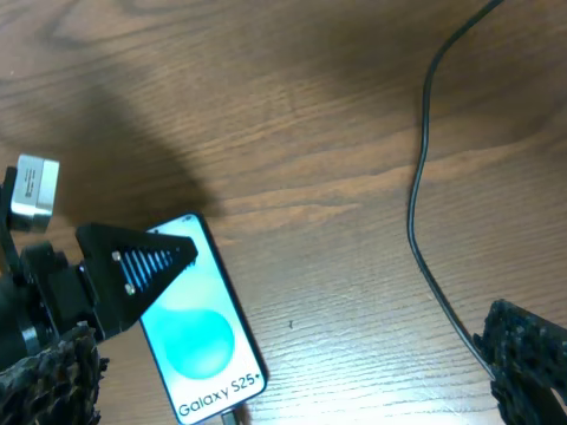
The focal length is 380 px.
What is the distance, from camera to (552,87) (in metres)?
0.279

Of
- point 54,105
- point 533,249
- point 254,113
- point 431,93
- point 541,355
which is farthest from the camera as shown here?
point 54,105

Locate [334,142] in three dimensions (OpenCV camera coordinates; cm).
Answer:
(4.1, -5.7, 31.0)

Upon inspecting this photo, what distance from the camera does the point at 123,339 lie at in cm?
33.8

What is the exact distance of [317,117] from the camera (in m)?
0.314

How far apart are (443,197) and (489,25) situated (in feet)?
0.446

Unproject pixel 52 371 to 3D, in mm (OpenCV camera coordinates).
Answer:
(-47, 33, 77)

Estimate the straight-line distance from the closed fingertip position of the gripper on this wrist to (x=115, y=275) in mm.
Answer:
155

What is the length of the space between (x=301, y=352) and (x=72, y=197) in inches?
9.98

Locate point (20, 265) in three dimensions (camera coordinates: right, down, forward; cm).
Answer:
(-15.3, 3.1, 21.9)

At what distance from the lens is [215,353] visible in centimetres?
31.2

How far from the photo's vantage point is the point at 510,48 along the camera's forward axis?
0.287m

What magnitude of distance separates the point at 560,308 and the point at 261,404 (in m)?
0.233

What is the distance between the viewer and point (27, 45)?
1.240 feet

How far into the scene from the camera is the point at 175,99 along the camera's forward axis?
1.119 feet

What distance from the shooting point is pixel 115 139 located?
1.152ft

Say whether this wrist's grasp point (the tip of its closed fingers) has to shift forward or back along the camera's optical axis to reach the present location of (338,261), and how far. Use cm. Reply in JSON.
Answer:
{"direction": "forward", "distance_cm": 20.9}

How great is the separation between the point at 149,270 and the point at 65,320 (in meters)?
0.054

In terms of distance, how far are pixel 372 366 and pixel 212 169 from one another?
206 mm

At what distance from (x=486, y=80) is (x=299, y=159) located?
0.153 meters

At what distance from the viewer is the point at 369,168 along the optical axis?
0.994 feet

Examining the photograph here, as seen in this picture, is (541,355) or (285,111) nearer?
(541,355)

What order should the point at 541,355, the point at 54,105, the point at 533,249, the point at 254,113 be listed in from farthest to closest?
the point at 54,105 > the point at 254,113 > the point at 533,249 > the point at 541,355

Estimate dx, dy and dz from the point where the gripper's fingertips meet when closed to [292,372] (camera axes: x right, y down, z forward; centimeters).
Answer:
(0.9, 9.4, 21.2)

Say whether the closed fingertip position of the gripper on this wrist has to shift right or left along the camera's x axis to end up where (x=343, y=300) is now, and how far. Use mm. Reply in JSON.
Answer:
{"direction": "right", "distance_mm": 49}

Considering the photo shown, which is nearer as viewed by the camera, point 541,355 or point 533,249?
point 541,355
